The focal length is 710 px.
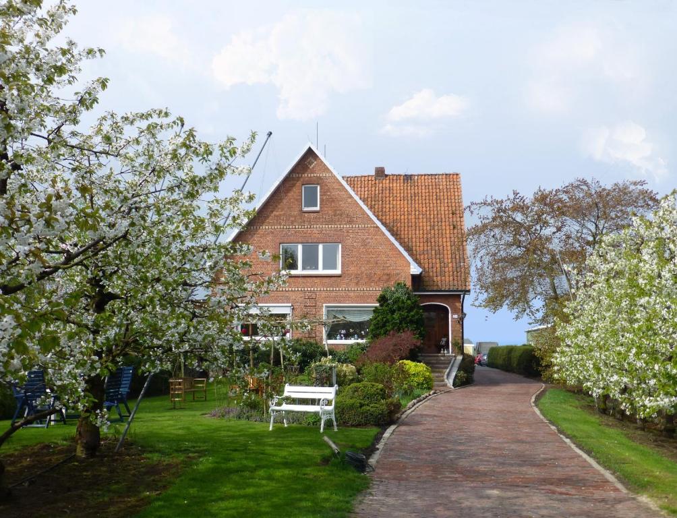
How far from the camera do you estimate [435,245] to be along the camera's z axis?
34.6 meters

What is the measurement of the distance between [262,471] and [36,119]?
6121 millimetres

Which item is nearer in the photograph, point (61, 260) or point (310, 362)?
point (61, 260)

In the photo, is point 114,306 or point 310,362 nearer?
point 114,306

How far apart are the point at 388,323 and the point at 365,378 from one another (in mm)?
7648

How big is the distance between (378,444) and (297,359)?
240 centimetres

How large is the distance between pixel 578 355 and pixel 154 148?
1473 centimetres

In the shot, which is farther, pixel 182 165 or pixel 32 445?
pixel 32 445

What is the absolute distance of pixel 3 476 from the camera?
31.8 feet

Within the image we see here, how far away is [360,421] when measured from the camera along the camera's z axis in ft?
54.7

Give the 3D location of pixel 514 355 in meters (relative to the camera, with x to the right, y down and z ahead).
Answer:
(10.52, 5.80, 42.62)

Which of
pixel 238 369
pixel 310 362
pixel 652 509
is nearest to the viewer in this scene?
pixel 652 509

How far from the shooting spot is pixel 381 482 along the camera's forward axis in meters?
11.0

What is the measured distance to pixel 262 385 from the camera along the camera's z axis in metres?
17.0

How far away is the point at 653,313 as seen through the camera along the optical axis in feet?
47.7

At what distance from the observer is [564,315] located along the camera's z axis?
1112 inches

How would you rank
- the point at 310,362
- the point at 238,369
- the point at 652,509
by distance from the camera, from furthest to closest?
the point at 310,362 → the point at 238,369 → the point at 652,509

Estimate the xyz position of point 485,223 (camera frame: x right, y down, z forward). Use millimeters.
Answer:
(7447, -1789, 35969)

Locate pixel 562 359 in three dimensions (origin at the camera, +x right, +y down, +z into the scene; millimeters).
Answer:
(6906, 3093, 21984)

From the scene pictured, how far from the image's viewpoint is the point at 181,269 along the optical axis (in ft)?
34.8

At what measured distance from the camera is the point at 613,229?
114ft

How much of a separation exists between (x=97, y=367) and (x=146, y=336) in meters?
1.15

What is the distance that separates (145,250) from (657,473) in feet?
30.3
